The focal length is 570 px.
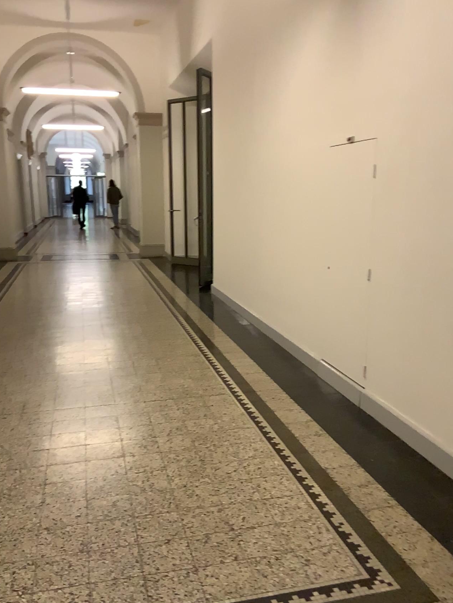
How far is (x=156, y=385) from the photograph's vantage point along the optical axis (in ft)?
13.8

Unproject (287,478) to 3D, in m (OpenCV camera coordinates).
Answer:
(0.31, 0.89, 2.85)

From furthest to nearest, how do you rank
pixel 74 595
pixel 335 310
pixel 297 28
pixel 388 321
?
pixel 297 28
pixel 335 310
pixel 388 321
pixel 74 595

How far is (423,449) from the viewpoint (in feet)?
10.1

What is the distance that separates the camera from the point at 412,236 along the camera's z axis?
3135mm

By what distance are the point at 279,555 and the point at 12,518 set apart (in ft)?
3.89

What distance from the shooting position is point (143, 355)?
16.1 feet

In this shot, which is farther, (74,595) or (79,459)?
(79,459)

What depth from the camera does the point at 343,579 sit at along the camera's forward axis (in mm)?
2117

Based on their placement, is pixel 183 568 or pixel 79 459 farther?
pixel 79 459

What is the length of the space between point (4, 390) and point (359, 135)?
301 cm

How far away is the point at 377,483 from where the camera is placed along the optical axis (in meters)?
2.79

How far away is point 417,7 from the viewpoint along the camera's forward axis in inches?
117

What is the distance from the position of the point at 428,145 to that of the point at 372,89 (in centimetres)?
74

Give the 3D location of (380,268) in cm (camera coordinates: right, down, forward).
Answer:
(95, -21, 351)

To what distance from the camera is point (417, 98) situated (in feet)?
9.91

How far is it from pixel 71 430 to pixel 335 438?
157 centimetres

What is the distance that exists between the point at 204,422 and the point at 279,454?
613 mm

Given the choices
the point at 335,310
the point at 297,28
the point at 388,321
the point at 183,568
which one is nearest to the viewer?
the point at 183,568

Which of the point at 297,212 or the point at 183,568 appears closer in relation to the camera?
the point at 183,568

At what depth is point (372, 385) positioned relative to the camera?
3694mm

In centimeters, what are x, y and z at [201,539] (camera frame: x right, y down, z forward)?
(-10, 99, 235)

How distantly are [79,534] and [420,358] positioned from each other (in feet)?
6.43
